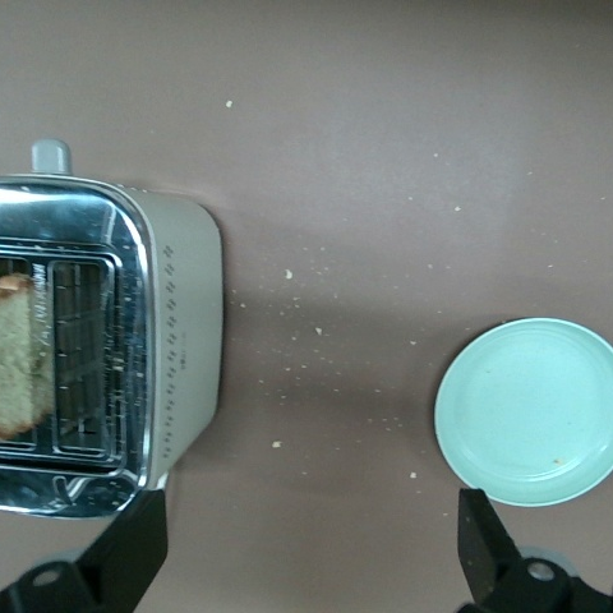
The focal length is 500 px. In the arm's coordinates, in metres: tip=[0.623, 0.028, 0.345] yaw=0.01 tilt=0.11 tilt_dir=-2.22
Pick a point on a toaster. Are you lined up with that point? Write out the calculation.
Toaster: at (79, 346)
Where the gripper would land: (359, 311)
Gap right in the image ≈ -0.207 m
Gap up in the image ≈ 0.001 m
Image right, in the arm's axes = (cos(yaw), sin(yaw)) = (cos(0.01), sin(0.01)) = (1.000, 0.010)
Image up, in the arm's axes = (-sin(yaw), cos(yaw)) = (-0.010, 1.000)
Move = gap right · image right + gap up · image up = -0.207 · (1.000, 0.010) + 0.001 · (-0.010, 1.000) = (-0.207, -0.001) m
Target = tip + move = (0.623, 0.028) + (-0.207, -0.001) = (0.416, 0.027) m
Distance to move = √((-0.207)² + (-0.001)²) = 0.207 m
Lined up (within 0.02 m)? 0.207 ≥ 0.02, so no
